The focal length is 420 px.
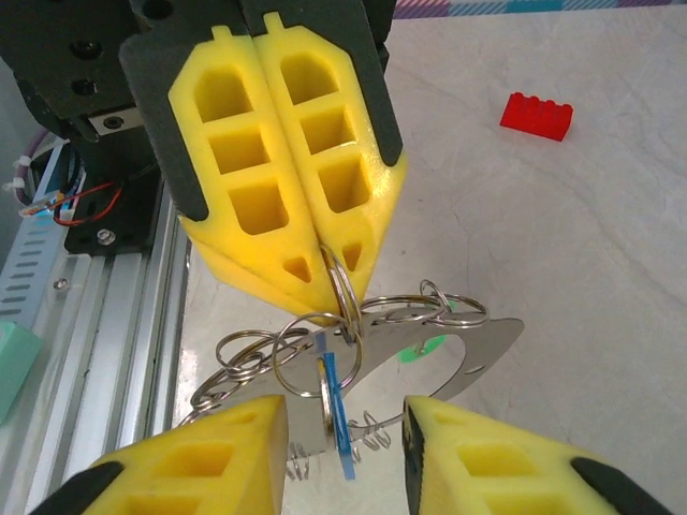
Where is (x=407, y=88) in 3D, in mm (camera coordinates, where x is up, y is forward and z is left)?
(193, 475, -78)

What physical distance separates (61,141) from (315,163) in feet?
1.458

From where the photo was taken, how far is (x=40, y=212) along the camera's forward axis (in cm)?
37.0

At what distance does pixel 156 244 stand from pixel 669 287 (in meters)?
0.414

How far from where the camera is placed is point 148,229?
350mm

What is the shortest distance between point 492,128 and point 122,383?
407 mm

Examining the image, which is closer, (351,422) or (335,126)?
(335,126)

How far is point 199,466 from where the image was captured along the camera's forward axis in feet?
0.239

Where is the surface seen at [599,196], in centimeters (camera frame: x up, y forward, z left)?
(5.7, 38.2, -23.8)

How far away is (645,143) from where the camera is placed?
42.3 cm

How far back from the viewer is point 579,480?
59mm

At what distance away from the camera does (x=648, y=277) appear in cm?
33.5

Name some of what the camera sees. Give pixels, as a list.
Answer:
- green key (421, 348)
- keyring (346, 306)
- blue key (335, 412)

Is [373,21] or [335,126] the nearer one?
[335,126]

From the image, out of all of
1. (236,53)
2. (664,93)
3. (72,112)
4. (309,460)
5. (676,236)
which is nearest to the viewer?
(236,53)

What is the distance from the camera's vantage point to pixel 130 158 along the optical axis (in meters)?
0.355

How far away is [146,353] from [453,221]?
0.873ft

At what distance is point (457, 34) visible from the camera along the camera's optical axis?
0.538 meters
